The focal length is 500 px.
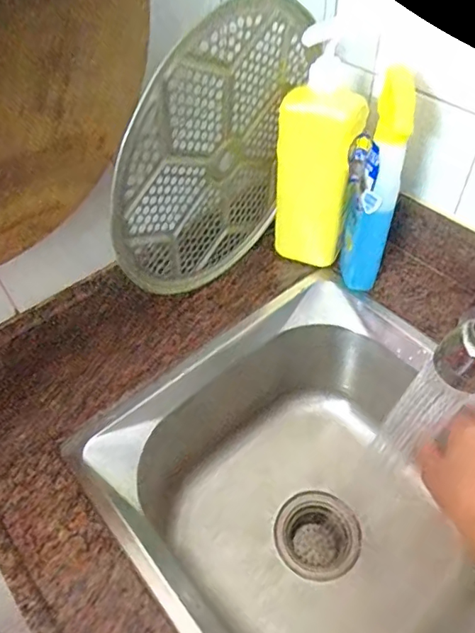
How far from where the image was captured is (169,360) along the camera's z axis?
1.888ft

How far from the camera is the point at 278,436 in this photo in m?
0.703

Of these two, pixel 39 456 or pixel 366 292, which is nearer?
pixel 39 456

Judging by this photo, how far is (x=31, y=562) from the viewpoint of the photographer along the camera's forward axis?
1.452 ft

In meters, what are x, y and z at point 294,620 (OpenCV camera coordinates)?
(0.065, 0.349, 0.578)

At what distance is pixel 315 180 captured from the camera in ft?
1.900

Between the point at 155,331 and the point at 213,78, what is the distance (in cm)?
28.3

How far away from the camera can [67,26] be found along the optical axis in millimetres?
374

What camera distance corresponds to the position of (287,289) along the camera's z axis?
63.9 cm

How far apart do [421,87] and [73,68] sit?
0.368 metres

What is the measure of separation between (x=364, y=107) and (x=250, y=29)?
151 mm

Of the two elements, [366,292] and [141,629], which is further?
[366,292]

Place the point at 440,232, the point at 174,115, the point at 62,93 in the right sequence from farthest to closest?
1. the point at 440,232
2. the point at 174,115
3. the point at 62,93

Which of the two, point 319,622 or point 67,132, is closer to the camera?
point 67,132

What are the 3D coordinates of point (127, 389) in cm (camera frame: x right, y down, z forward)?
(-12.1, 8.0, 55.8)

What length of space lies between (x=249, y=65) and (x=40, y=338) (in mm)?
357

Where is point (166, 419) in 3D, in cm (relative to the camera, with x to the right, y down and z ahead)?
(-7.9, 11.5, 56.0)

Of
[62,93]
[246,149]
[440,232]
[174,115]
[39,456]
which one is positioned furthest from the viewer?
[440,232]

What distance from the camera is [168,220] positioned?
0.524 m

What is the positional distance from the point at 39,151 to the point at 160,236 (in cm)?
14.9

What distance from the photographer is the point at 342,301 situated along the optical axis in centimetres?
63.3

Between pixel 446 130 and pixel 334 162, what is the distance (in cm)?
13.1

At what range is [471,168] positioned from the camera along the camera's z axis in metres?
0.562
